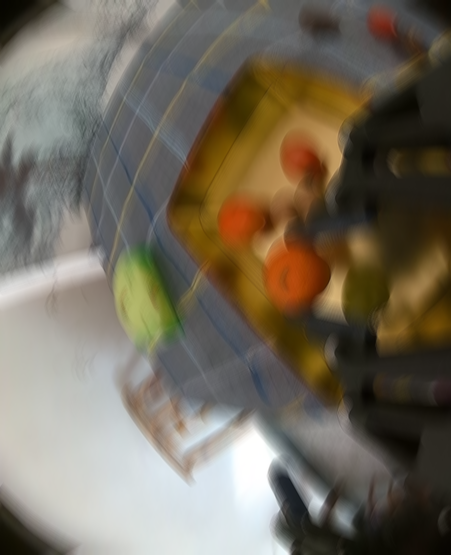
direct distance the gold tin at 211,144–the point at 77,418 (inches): 39
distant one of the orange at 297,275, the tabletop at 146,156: tabletop
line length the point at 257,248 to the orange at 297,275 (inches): 4
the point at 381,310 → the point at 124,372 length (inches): 39
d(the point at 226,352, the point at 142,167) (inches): 12
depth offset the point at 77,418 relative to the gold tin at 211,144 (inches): 15
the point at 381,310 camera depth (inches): 5
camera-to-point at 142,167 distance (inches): 12
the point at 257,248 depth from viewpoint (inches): 8
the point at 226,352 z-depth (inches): 10
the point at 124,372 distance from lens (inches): 31
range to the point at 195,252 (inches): 7
